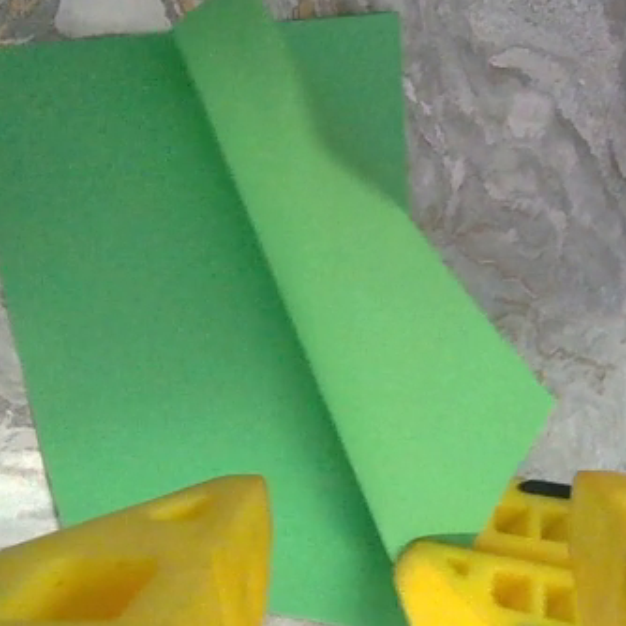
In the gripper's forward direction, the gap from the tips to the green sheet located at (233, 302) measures 6.6 cm.
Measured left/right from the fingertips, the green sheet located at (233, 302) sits 3.9 cm left.
